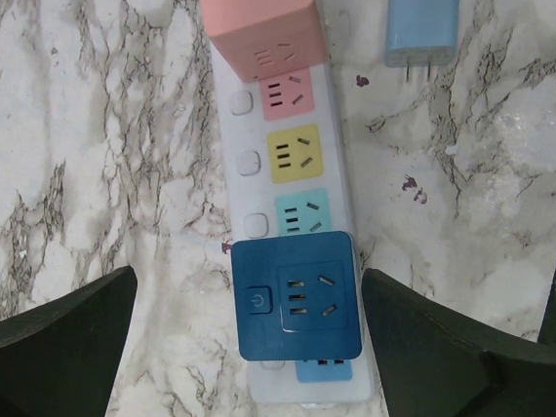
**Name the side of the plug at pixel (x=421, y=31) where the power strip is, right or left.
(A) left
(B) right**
A

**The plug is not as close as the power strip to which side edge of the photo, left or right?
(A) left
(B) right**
A

